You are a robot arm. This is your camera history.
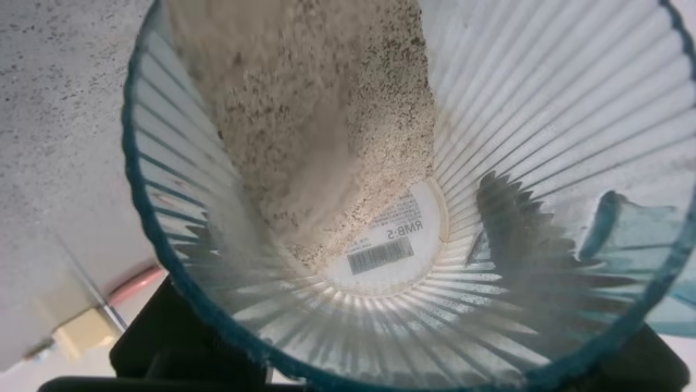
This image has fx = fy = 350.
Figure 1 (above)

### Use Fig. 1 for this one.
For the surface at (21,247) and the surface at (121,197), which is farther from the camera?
the surface at (121,197)

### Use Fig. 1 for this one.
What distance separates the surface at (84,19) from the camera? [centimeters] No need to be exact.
20 cm

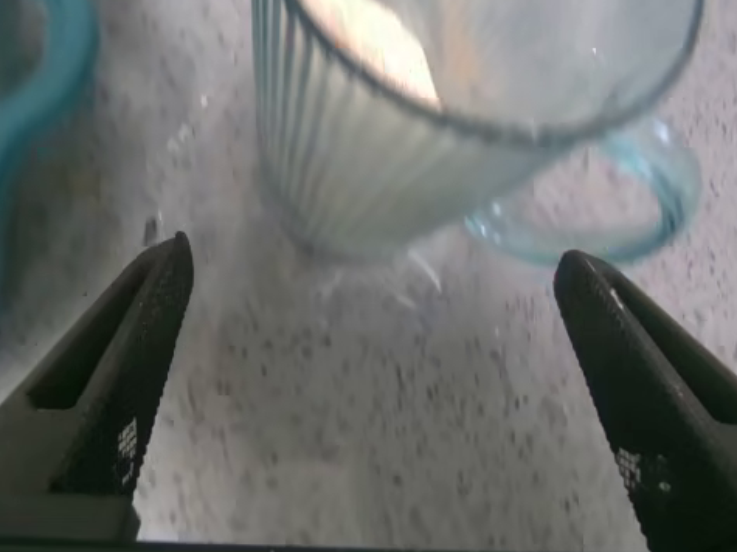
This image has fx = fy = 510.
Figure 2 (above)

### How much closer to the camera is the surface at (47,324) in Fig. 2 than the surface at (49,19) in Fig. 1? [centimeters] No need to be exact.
3 cm

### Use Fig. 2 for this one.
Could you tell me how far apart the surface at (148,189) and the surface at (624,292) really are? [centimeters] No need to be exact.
15 cm

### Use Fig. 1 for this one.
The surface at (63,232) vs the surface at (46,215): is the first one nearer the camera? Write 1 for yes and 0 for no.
0

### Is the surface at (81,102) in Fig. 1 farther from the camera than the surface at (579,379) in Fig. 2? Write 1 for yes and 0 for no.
1

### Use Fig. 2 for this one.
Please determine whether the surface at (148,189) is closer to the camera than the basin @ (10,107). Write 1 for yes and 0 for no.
0

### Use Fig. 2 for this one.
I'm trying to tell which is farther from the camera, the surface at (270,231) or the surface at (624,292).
the surface at (270,231)

